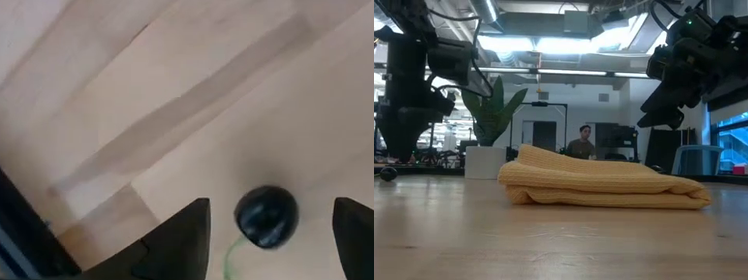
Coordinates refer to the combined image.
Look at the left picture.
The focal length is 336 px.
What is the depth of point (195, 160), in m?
0.144
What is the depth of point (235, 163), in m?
0.141
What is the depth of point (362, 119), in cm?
12.7
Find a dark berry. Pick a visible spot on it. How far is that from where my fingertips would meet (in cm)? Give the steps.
Where the fingertips would meet: at (264, 212), depth ≈ 11.0 cm
Dark berry: at (266, 218), depth ≈ 13.0 cm
Forward = object depth - fingertip depth = 13.0 - 11.0 = 2.0 cm
Right of the fingertips ≈ 0.3 cm
Down from the fingertips ≈ 0.6 cm
Total distance = √(forward² + right² + down²) = √(2.0² + 0.3² + 0.6²) = 2.1 cm
